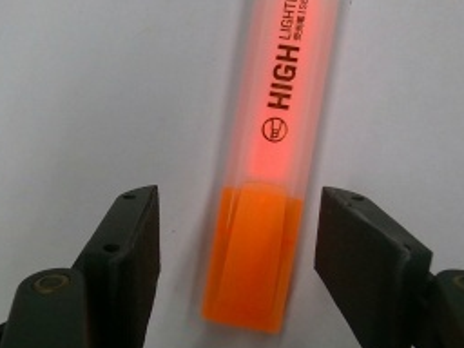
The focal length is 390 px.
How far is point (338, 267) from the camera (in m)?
0.091
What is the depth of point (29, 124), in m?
0.133
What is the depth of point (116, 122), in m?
0.131
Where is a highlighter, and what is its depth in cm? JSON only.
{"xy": [292, 19], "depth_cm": 11.4}
